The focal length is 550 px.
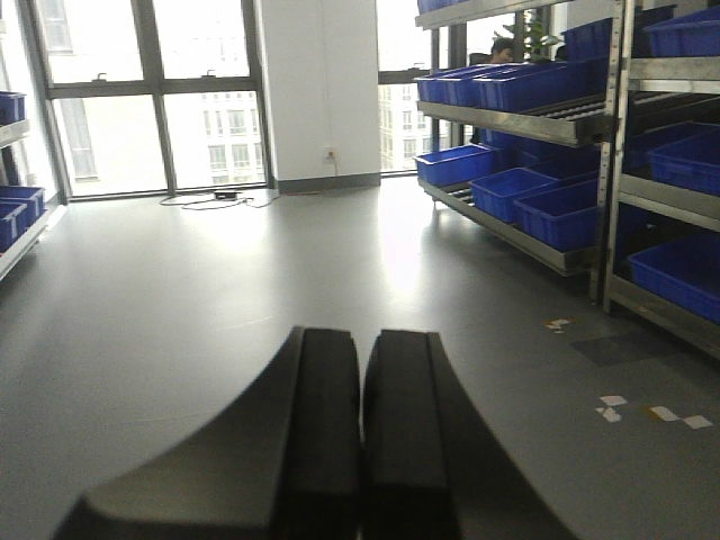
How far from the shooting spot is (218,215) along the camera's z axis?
3564mm

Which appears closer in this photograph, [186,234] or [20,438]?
[20,438]

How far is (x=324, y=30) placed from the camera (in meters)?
3.80

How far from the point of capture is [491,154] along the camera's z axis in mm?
3314

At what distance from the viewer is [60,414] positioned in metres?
1.67

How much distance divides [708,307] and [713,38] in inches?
31.95

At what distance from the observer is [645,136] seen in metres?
2.07

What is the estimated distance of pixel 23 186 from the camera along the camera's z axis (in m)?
3.10

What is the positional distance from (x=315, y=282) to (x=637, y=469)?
4.796ft

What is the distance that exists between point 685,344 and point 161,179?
3.36m

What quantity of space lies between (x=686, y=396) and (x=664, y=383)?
0.249 ft

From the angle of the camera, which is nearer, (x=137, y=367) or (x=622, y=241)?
(x=137, y=367)

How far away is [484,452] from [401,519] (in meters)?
0.02

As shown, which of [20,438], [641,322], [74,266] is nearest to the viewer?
[20,438]

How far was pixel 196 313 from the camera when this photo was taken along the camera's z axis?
7.427ft

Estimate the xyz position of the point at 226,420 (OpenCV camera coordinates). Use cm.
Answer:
(-1.8, 2.6, 8.4)

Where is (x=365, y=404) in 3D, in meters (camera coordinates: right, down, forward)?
(0.003, 0.027, 0.094)

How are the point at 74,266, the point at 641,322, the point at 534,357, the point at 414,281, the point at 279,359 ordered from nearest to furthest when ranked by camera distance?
the point at 279,359, the point at 534,357, the point at 641,322, the point at 414,281, the point at 74,266

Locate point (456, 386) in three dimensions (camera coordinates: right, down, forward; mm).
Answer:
(20, 26, 101)

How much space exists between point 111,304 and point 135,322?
239 mm

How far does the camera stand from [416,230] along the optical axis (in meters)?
3.17

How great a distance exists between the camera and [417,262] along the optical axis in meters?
2.69

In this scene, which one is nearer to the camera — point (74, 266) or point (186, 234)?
point (74, 266)
